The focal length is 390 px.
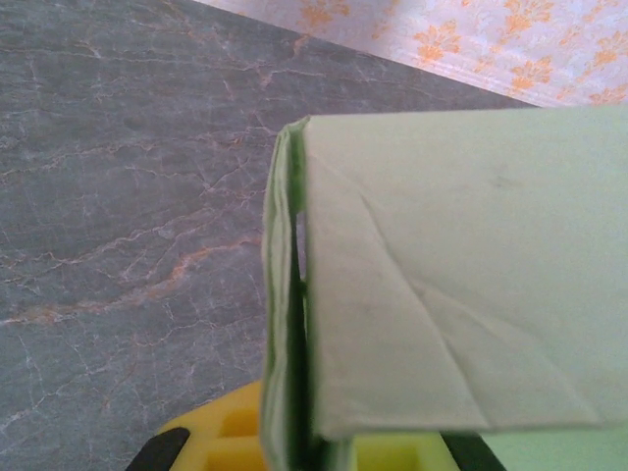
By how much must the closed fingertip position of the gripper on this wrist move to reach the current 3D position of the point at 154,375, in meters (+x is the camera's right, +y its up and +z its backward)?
(-0.088, -0.043, -0.122)

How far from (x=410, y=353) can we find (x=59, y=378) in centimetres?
20.7

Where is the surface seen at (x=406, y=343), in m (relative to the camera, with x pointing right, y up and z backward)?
(0.016, -0.018, -0.065)

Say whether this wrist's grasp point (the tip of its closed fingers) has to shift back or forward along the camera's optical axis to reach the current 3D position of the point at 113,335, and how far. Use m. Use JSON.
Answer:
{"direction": "forward", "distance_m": 0.124}

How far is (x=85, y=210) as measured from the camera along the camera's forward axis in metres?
0.24

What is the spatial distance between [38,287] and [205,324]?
0.309 ft

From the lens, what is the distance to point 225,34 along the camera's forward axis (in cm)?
36.3

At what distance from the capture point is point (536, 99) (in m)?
0.52

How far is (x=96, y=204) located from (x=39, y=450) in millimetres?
139

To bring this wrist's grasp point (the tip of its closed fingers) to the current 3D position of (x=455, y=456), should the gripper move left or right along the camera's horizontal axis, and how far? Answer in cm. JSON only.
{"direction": "right", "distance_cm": 2.0}

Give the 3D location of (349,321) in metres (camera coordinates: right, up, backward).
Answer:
(0.007, -0.015, -0.066)

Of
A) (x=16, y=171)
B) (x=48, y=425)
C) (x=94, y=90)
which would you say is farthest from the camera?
(x=94, y=90)

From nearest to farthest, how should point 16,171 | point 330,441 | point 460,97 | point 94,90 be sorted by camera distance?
point 330,441
point 16,171
point 94,90
point 460,97

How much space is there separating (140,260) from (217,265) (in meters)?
0.05

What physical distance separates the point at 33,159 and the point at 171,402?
0.18m

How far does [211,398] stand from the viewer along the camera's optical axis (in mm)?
221

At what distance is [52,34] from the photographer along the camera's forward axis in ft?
0.96

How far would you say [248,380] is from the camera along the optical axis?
23.3 centimetres

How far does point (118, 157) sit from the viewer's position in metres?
0.27

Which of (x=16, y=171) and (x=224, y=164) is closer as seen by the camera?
(x=16, y=171)

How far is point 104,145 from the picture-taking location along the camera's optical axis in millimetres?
267

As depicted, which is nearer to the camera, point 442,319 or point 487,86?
point 442,319

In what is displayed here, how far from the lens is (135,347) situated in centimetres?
21.9

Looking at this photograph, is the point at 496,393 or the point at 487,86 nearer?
the point at 496,393

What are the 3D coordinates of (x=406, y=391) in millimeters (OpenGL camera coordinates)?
(15, -24, -60)

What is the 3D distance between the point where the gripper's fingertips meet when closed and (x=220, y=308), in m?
0.16

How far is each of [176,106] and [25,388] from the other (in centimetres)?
21.5
